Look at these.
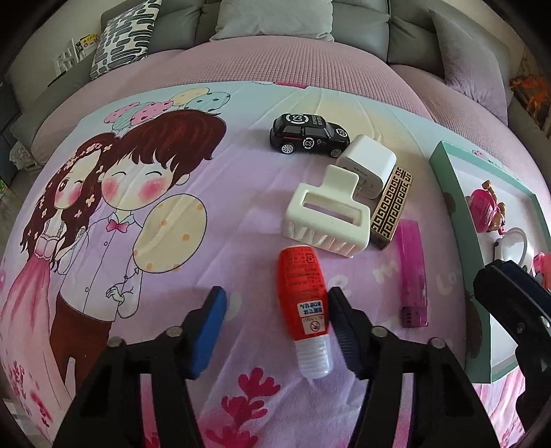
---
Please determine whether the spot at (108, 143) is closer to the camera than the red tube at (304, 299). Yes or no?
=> no
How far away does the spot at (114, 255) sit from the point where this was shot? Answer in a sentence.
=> The depth is 13.2 cm.
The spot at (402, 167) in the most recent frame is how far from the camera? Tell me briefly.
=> Roughly 17.1 cm from the viewpoint.
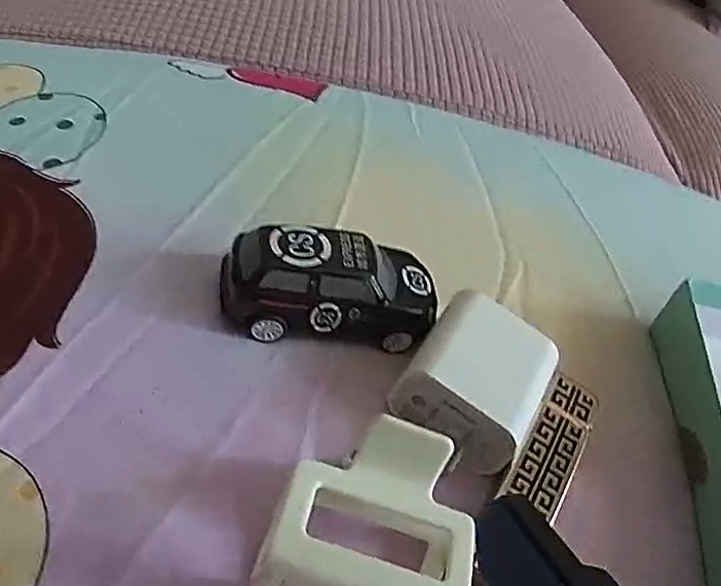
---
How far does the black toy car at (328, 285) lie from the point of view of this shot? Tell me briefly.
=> Around 19.2 cm.
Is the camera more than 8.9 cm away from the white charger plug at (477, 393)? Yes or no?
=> yes
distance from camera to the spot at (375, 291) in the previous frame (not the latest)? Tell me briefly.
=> About 12.5 cm.
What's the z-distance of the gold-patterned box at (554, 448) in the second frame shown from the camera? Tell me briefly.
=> Depth: 18.7 cm.
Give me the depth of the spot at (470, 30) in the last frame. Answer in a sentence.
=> I'd estimate 43.4 cm.
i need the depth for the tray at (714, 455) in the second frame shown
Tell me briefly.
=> Approximately 19.0 cm.
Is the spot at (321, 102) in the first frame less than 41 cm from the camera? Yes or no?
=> yes
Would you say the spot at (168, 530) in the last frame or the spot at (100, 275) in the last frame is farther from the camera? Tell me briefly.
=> The spot at (100, 275) in the last frame, I'd say.
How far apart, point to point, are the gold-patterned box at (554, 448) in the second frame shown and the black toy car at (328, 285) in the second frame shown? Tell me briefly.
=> About 8.7 cm apart.
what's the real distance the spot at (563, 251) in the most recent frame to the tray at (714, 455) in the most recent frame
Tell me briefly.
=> ~11.1 cm
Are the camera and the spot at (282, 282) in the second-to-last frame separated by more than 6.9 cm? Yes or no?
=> yes
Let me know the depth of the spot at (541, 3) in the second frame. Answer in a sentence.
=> I'd estimate 54.4 cm.
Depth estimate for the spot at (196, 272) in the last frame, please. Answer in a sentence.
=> The camera is 20.8 cm from the spot at (196, 272) in the last frame.
